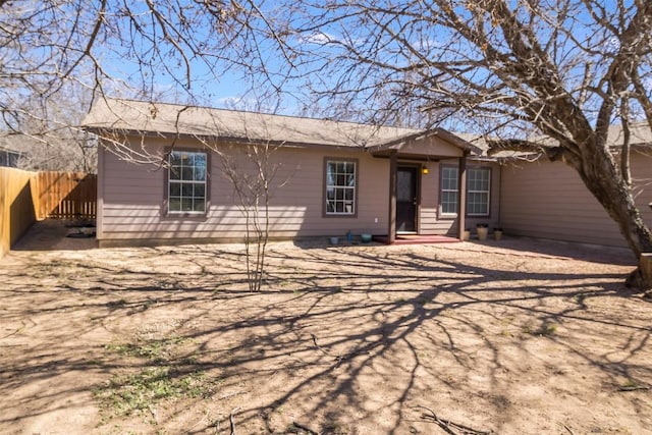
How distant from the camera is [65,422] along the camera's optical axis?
9.18 ft

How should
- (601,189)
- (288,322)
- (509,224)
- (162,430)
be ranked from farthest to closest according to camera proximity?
1. (509,224)
2. (601,189)
3. (288,322)
4. (162,430)

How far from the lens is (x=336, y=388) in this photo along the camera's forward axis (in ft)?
11.1

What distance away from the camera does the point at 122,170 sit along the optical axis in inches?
401

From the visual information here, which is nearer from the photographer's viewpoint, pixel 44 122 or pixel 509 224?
pixel 44 122

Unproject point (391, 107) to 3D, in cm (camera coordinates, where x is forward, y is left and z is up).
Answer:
(784, -113, 189)

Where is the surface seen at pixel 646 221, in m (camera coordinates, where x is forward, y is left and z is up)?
(10.59, -7.42, -0.09)

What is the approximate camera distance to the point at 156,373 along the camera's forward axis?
358 centimetres

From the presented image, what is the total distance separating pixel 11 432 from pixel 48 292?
4.00m

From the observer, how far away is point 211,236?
36.4 feet

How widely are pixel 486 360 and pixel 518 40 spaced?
16.6 ft

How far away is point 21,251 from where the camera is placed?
969cm

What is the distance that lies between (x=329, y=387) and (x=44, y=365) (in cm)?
229

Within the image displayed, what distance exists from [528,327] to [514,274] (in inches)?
138

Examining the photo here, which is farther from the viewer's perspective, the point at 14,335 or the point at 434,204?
the point at 434,204

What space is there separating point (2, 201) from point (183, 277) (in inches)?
183

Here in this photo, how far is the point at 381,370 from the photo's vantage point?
3740 millimetres

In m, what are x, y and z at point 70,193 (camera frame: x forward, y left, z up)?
(15.73, 8.78, 0.84)

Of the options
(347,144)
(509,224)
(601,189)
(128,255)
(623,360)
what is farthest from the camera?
(509,224)

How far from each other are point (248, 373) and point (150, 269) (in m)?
5.11

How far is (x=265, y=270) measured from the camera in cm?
823

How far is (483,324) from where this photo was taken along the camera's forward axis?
512cm

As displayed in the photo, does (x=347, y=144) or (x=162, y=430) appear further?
(x=347, y=144)
